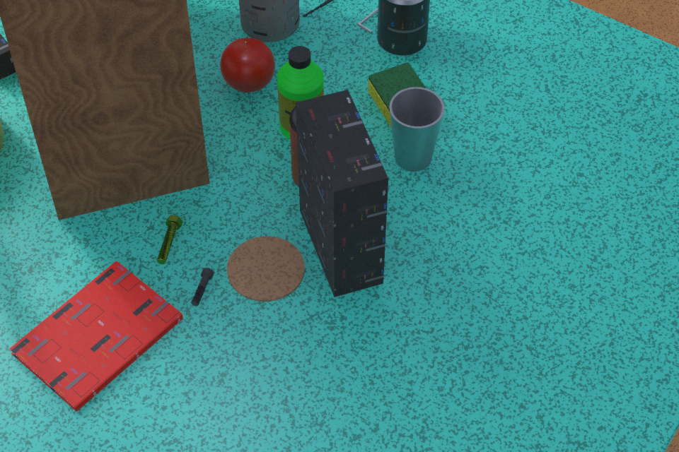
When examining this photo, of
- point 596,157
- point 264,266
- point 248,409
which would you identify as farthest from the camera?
point 596,157

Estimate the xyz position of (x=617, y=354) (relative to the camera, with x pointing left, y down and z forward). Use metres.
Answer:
(-0.344, 0.160, 1.624)

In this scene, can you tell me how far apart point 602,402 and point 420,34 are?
61.7 centimetres

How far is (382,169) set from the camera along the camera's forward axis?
1519 millimetres

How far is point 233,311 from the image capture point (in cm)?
166.2

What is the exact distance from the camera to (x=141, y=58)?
156.2 centimetres

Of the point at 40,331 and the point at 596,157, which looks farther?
the point at 596,157

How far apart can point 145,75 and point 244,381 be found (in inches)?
15.35

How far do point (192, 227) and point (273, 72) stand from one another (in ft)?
0.885

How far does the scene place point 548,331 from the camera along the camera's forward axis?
164.4 centimetres

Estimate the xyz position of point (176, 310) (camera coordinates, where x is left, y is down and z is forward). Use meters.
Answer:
(0.205, 0.106, 1.649)

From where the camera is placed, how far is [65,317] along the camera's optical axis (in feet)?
5.388

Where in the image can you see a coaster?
(265, 268)

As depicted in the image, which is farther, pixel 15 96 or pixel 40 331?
pixel 15 96

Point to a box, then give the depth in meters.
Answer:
(341, 192), 1.504 meters

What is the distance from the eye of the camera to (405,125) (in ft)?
5.612

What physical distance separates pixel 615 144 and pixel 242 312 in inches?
22.79

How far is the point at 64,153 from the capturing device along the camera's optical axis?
5.413 feet

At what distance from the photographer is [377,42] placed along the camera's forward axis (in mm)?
1944
